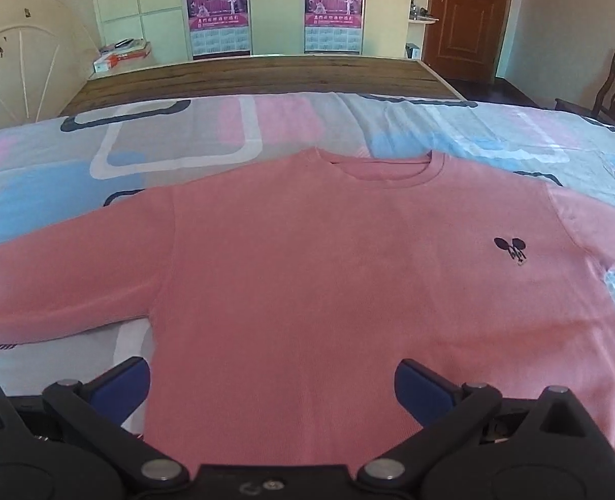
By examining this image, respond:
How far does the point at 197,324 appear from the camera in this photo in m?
0.316

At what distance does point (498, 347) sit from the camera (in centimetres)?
30.8

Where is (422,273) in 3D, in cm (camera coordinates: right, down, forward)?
(11.7, 2.3, 36.9)

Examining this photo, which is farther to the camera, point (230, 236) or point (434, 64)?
point (434, 64)

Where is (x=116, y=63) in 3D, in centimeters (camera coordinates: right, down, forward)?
(-117.8, -120.9, 196.0)

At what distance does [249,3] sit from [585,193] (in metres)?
2.380

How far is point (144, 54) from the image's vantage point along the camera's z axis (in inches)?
82.47

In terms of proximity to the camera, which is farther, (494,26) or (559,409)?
(494,26)

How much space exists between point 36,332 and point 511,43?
4.118 m

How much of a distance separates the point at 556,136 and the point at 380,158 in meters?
0.446

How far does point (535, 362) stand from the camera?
0.970 feet

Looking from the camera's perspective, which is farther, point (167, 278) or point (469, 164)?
point (469, 164)

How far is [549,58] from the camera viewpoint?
2.510 metres

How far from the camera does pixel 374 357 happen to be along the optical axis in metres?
0.300

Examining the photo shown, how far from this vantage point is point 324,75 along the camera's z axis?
1756 mm

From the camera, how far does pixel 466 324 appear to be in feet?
1.075

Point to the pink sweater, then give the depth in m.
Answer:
[334, 283], 0.355 m

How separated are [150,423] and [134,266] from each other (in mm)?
171
